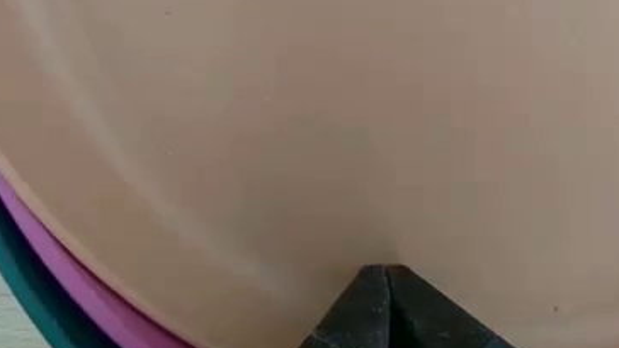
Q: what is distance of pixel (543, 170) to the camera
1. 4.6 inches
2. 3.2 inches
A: 1. 4.6 inches
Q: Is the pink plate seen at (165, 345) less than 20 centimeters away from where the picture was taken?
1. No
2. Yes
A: 2. Yes
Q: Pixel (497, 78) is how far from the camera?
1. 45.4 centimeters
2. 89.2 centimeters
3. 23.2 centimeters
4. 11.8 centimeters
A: 4. 11.8 centimeters
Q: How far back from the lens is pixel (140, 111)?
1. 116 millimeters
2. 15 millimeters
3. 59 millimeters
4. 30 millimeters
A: 1. 116 millimeters
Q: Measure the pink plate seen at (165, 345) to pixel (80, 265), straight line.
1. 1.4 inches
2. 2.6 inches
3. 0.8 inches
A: 3. 0.8 inches
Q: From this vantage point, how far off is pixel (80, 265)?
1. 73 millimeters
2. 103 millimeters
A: 2. 103 millimeters
